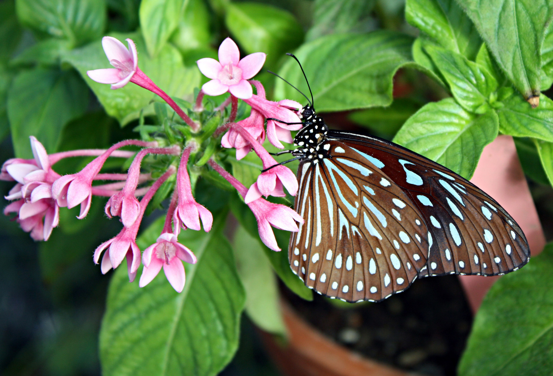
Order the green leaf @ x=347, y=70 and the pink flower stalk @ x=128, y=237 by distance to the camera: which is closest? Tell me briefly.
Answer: Should be the pink flower stalk.
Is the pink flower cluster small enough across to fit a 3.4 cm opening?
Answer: No
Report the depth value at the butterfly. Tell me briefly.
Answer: Looks like 10.8 cm.
